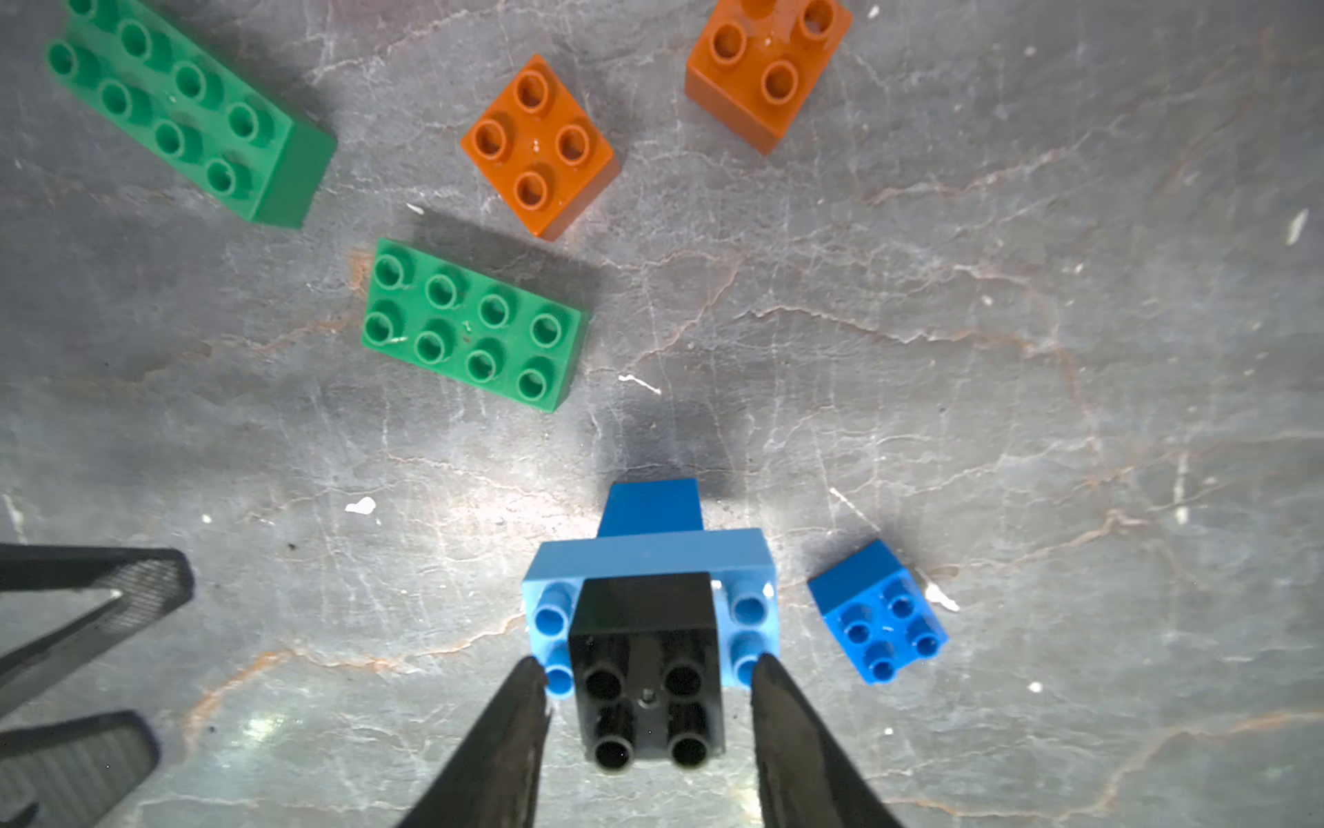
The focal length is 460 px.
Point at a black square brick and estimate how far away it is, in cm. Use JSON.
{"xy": [648, 717], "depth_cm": 9.8}
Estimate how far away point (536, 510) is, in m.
0.175
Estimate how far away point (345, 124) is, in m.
0.148
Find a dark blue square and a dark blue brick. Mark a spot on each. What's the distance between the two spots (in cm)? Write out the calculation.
Dark blue square: pixel (878, 619), depth ≈ 15.7 cm
Dark blue brick: pixel (648, 505), depth ≈ 15.3 cm
Offset across the image ≈ 8.6 cm
Depth offset = 15.7 - 15.3 = 0.4 cm
Distance = √(offset across the image² + depth offset²) = √(8.6² + 0.4²) = 8.6 cm
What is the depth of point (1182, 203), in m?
0.141
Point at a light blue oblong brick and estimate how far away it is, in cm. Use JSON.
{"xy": [648, 559], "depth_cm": 12.0}
